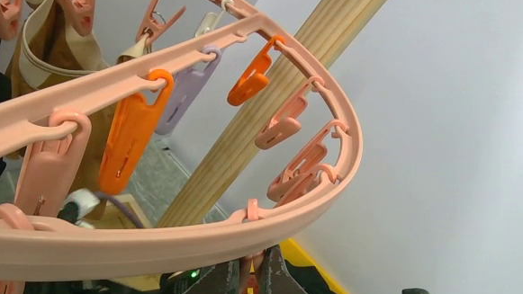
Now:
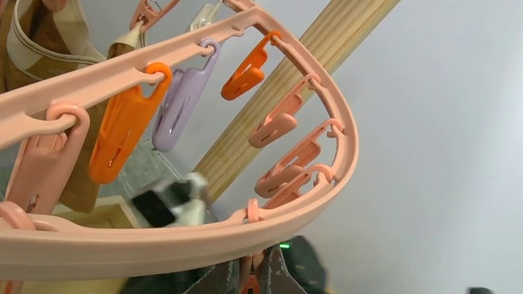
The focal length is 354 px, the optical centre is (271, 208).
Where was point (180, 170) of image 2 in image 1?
[190, 169]
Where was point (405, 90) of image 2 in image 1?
[412, 82]
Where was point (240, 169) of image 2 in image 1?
[244, 164]
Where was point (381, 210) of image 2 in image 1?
[390, 205]
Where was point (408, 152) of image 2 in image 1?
[416, 145]
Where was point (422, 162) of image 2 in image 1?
[431, 154]
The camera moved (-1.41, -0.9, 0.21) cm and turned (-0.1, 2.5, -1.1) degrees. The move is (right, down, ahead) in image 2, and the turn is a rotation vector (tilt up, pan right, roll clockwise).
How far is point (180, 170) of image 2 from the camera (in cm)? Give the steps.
Match in image 1: (190, 169)
Lens distortion: small
Without the rotation = (190, 169) rotated by (0.1, -2.5, 1.1) degrees = (174, 166)
Disparity in x = 174 − 180 = -6 px, too small to triangulate
Estimated depth ≈ 85.7 cm
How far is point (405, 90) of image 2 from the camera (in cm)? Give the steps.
Match in image 1: (412, 82)
Lens distortion: small
Without the rotation = (412, 82) rotated by (0.1, -2.5, 1.1) degrees = (397, 86)
Disparity in x = 397 − 405 = -8 px, too small to triangulate
Estimated depth ≈ 63.4 cm
